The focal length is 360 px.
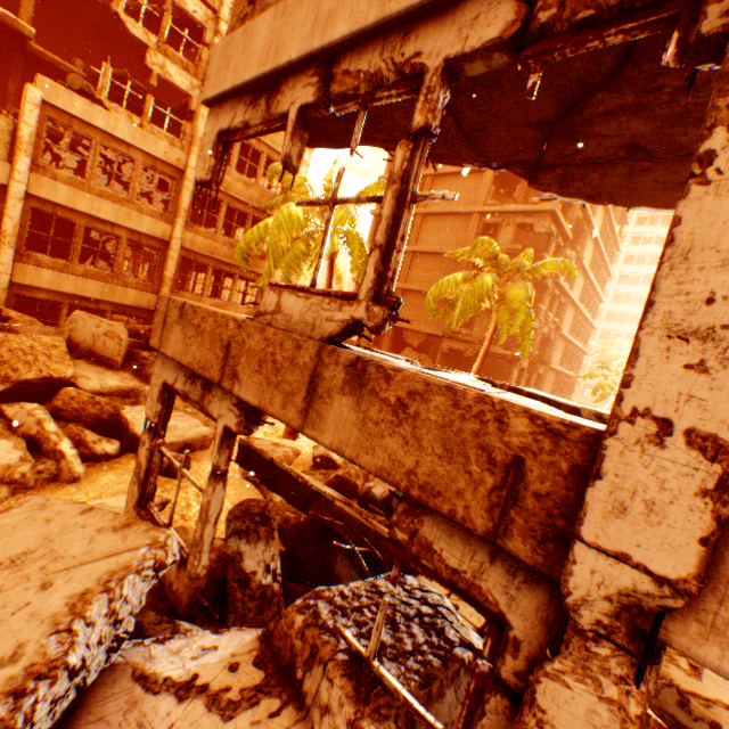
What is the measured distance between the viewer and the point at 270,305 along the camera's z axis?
3236 mm

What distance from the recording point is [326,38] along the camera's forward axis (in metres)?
2.97

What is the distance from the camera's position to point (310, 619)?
271 cm

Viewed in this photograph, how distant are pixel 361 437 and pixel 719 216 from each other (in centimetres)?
193

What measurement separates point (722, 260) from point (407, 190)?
1.76 metres

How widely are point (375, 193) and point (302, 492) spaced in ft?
45.5

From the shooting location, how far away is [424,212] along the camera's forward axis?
29328mm

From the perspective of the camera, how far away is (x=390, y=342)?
30656 mm

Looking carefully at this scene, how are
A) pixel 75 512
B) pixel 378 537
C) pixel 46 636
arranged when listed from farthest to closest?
pixel 378 537 > pixel 75 512 > pixel 46 636

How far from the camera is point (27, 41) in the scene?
14.7 meters

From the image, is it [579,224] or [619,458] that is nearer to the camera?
[619,458]

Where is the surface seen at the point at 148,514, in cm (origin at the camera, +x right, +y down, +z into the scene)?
(-264, 183, 445)

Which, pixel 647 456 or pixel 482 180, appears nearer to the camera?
pixel 647 456

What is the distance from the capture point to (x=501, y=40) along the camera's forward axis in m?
2.10

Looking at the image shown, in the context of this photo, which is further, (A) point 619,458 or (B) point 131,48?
(B) point 131,48

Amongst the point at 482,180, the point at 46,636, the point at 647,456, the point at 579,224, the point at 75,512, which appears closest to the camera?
the point at 647,456

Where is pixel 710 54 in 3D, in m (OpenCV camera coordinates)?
(1.47, -1.32, 1.55)

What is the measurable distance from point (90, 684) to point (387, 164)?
36458mm

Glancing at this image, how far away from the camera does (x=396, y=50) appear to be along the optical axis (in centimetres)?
261

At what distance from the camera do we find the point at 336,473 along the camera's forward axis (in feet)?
28.8

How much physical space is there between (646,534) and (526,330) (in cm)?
1784

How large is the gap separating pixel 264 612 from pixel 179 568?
40.6 inches

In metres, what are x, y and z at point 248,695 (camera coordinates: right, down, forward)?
(-0.79, 2.27, 2.50)
